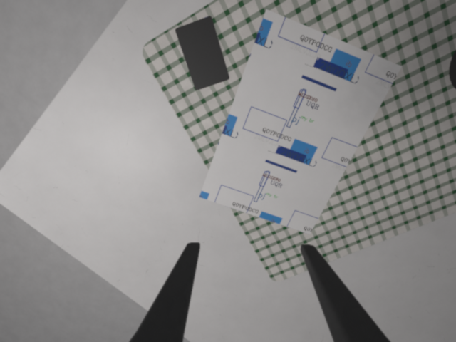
Is the robot's tool lined up with the sheet of paper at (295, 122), allowing 2 inches of error? (Y/N)
N

The card is on the left or the right of the end effector?
left

From the wrist cam's point of view, where is the point at (300, 26) relative to the gripper's aim, horizontally and vertically, in inches?
right: 3.2 inches, then up: 5.9 inches

how far till the fingertips are even with the card
(in inches)
10.9 inches

